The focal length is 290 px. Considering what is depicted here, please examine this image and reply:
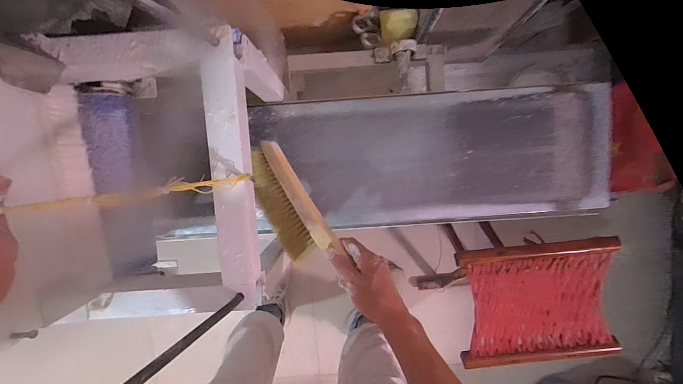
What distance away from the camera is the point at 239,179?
347mm

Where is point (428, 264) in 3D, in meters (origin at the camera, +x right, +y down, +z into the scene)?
(0.329, 0.274, 1.110)

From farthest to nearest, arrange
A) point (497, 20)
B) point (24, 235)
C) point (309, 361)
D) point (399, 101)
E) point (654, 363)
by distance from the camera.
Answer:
point (654, 363)
point (309, 361)
point (497, 20)
point (399, 101)
point (24, 235)

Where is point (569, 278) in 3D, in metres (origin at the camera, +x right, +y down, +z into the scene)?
(0.492, 0.187, 0.630)

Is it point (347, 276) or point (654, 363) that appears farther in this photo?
point (654, 363)

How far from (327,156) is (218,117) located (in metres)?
0.319

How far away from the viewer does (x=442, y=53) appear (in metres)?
0.760

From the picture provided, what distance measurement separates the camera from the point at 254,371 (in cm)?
73.3

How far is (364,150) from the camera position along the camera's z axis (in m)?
0.640

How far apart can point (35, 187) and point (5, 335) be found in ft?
0.441

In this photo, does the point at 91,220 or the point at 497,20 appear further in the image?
the point at 497,20

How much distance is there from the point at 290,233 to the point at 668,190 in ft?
3.985

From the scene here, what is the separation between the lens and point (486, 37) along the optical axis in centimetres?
78.6

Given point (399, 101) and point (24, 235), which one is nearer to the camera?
point (24, 235)

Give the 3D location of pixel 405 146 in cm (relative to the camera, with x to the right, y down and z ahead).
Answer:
(13.9, -9.9, 63.5)

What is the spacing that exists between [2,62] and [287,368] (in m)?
1.118

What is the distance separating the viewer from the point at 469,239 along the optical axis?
3.237 feet

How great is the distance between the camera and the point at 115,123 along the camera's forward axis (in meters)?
0.405

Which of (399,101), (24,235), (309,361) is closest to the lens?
(24,235)

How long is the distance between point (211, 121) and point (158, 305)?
0.781 ft

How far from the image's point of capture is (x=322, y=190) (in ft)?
2.114

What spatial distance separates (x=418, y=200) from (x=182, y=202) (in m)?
0.521

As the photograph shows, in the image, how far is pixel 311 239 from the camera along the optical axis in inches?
19.44
